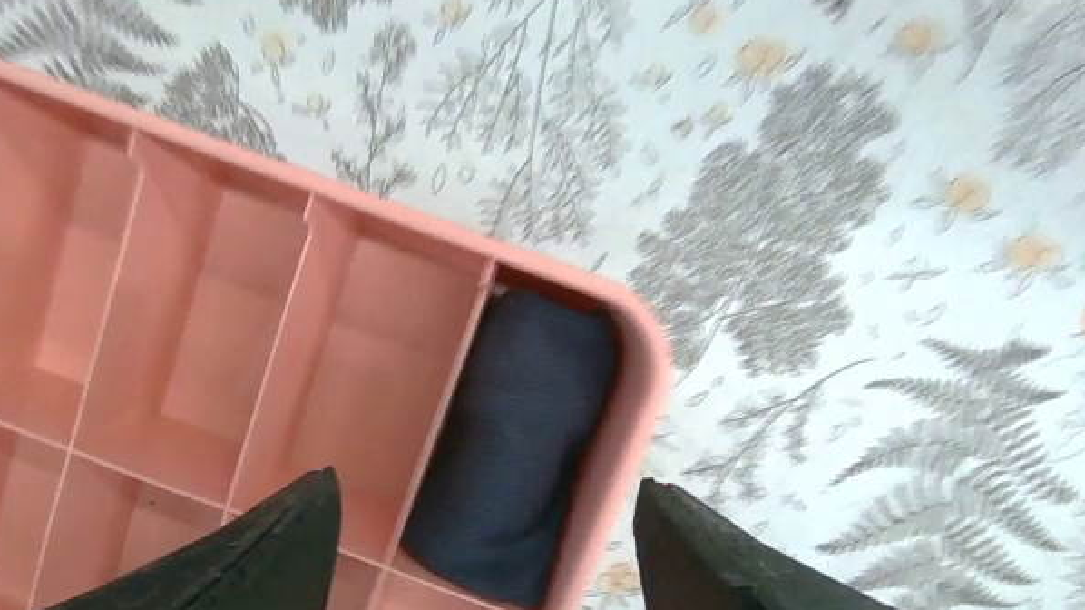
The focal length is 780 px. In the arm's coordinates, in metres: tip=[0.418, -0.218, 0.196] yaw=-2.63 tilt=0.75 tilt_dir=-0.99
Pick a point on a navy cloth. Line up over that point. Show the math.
Navy cloth: at (536, 385)
Where the gripper would land: (516, 415)
Offset right in the picture ≈ 0.007 m
Offset up in the picture ≈ 0.010 m
Picture right, in the arm's axes = (cos(yaw), sin(yaw)) = (cos(-2.63), sin(-2.63)) = (-0.872, -0.490)
Picture up, in the arm's axes = (-sin(yaw), cos(yaw)) = (0.490, -0.872)
Move = offset right × picture right + offset up × picture up = 0.007 × (-0.872, -0.490) + 0.010 × (0.490, -0.872) = (-0.001, -0.012) m
New position = tip + move = (0.418, -0.218) + (-0.001, -0.012) = (0.417, -0.230) m
Length of the move = √((-0.001)² + (-0.012)²) = 0.012 m
Already lined up (within 0.02 m)? 0.012 < 0.02, so yes
